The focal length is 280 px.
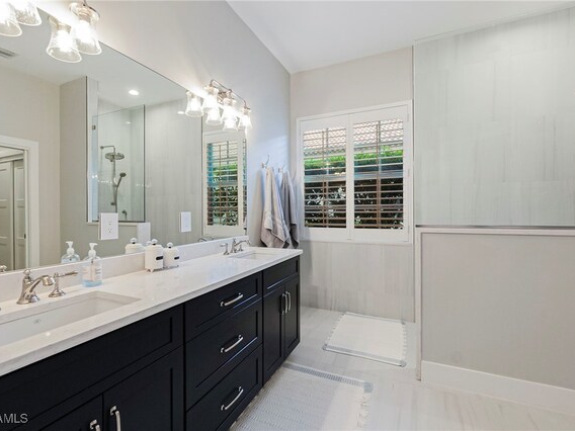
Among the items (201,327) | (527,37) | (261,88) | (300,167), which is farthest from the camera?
(300,167)

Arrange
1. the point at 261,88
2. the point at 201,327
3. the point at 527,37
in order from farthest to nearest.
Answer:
1. the point at 261,88
2. the point at 527,37
3. the point at 201,327

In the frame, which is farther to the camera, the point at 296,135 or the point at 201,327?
the point at 296,135

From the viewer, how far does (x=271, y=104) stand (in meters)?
3.00

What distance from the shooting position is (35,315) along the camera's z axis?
0.95m

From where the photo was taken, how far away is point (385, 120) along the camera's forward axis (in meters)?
3.04

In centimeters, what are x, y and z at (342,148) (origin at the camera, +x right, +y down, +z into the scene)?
(64, -79, 326)

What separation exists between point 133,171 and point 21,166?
1.72 feet

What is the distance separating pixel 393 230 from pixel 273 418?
84.0 inches

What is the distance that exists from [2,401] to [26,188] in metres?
0.80

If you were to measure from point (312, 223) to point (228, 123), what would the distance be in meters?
1.65

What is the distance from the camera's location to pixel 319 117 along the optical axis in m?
3.36

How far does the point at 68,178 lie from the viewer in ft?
3.97

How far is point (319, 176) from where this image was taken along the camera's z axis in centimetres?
337

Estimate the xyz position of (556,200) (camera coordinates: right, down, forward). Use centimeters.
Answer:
(177, -10, 187)

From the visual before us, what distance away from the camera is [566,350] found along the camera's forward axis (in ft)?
5.45

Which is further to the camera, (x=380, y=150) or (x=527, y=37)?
(x=380, y=150)

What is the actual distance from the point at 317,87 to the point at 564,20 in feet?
6.93

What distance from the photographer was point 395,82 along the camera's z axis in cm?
299

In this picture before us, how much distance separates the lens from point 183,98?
1894mm

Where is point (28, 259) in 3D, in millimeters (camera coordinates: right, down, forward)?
(-1034, 175, 1087)

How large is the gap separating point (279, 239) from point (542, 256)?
1919mm

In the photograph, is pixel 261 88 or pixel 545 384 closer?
pixel 545 384
